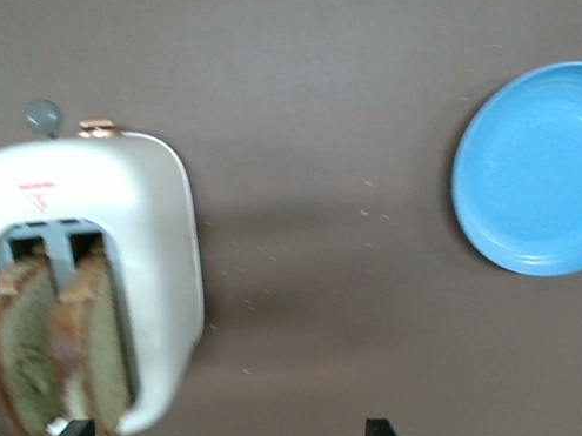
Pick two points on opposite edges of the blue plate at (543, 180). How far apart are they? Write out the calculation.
Physical size ≈ 19.6 cm
Opposite edges: (543, 68), (543, 275)
Apparent size = 275 - 68 = 207 px
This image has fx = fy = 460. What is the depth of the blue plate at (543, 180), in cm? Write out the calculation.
Distance = focal length × physical size / apparent size = 460 × 19.6 / 207 = 43.6 cm
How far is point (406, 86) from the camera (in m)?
0.425
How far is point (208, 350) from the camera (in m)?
0.500
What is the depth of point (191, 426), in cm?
52.5
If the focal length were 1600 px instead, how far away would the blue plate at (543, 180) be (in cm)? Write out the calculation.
Distance = focal length × physical size / apparent size = 1600 × 19.6 / 207 = 151.5 cm
